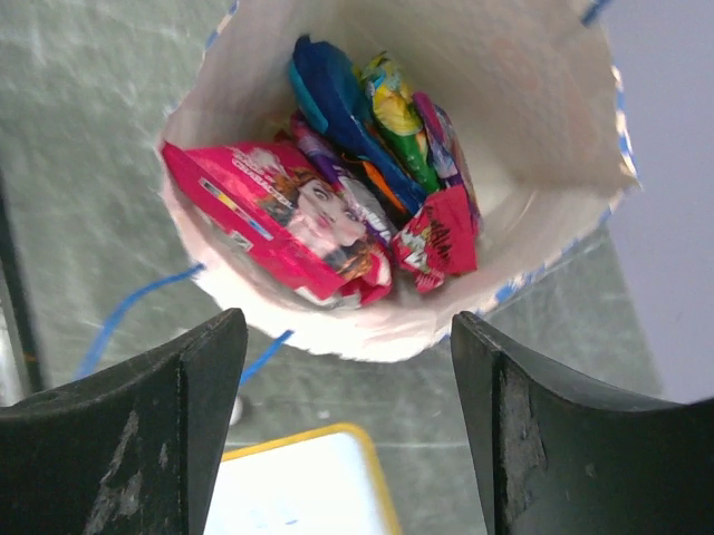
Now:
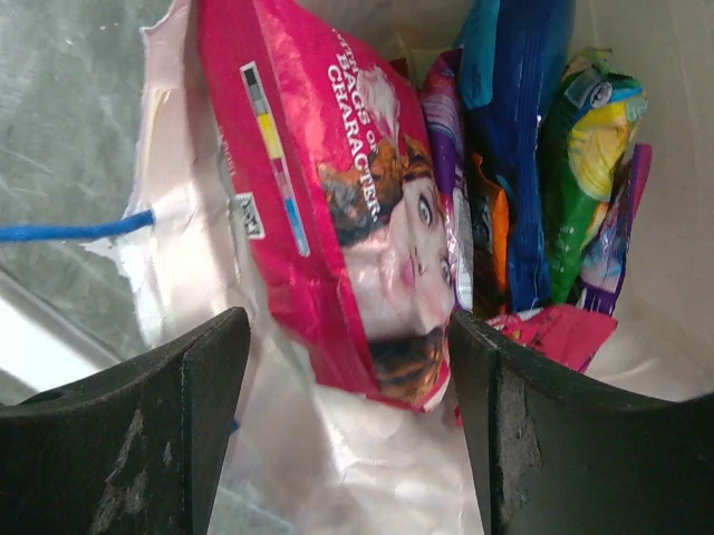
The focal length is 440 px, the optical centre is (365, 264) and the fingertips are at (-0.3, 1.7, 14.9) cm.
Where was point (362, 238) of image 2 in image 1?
[291, 218]
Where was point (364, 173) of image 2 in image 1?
[274, 193]
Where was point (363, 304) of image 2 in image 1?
[309, 246]
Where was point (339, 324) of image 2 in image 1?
[304, 259]
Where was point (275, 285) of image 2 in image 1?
[270, 265]
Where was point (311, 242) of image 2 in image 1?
[271, 232]
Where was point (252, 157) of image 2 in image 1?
[226, 215]
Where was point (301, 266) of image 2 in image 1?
[273, 246]
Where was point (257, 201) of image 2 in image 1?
[239, 233]
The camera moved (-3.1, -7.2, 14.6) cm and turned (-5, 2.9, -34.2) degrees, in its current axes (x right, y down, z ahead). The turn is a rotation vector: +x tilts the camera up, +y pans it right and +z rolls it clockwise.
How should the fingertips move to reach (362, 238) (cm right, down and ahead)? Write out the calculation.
Same point in image 1: (291, 218)
Lens distortion: small
Corrected for the turn = (291, 218) rotated by (5, -2.9, 34.2) degrees = (319, 139)
Disparity in y = 139 - 238 = -99 px
Pixels from centre = 139 - 264 = -125 px
Depth = (focal length * move down - pixels from centre * move ahead) / disparity = (440 * (-7.2) - (-125) * 14.6) / (-99) = (-3168 - (-1825)) / (-99) = -1343 / (-99) = 13.6 cm
Right of the camera = (x - centre x) * depth / focal length = (362 - 365) * 13.6 / 440 = -0.1 cm
Down from the camera = (y - centre y) * depth / focal length = (238 - 264) * 13.6 / 440 = -0.8 cm
Offset = (right, down, depth) - fingertips = (-0.1, -0.8, 13.6) - (-0.3, 1.7, 14.9) = (0.2, -2.5, -1.3) cm
Between the fingers? no
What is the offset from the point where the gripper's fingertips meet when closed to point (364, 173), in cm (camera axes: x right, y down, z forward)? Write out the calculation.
Same point in image 1: (274, 193)
Lens distortion: small
Corrected for the turn = (274, 193) rotated by (5, -2.9, 34.2) degrees = (319, 107)
Disparity in y = 107 - 173 = -66 px
Pixels from centre = 107 - 264 = -157 px
Depth = (focal length * move down - pixels from centre * move ahead) / disparity = (440 * (-7.2) - (-157) * 14.6) / (-66) = (-3168 - (-2292.2)) / (-66) = -875.8 / (-66) = 13.3 cm
Right of the camera = (x - centre x) * depth / focal length = (364 - 365) * 13.3 / 440 = 0.0 cm
Down from the camera = (y - centre y) * depth / focal length = (173 - 264) * 13.3 / 440 = -2.8 cm
Offset = (right, down, depth) - fingertips = (0.0, -2.8, 13.3) - (-0.3, 1.7, 14.9) = (0.3, -4.5, -1.6) cm
Between the fingers? no
